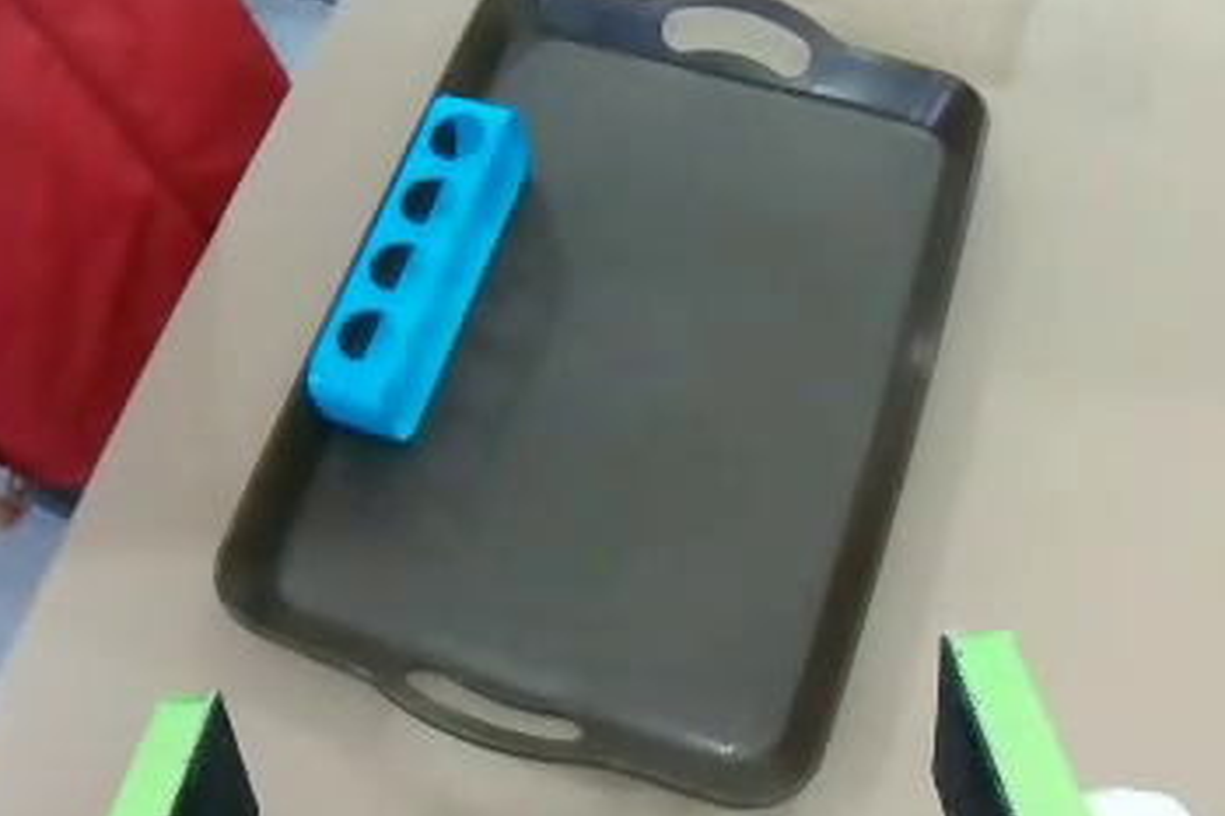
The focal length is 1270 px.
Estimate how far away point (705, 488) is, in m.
0.586
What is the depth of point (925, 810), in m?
0.514
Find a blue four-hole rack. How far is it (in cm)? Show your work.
Position in the image: (414, 267)
Edge pixels: (347, 430), (492, 104)
Apparent size = √((492 − 347)² + (430 − 104)²) = 357 px
True size ≈ 17.6 cm
Distance from the camera = focal length × true size / apparent size = 1270 × 17.6 / 357 = 62.6 cm
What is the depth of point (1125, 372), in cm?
58.4
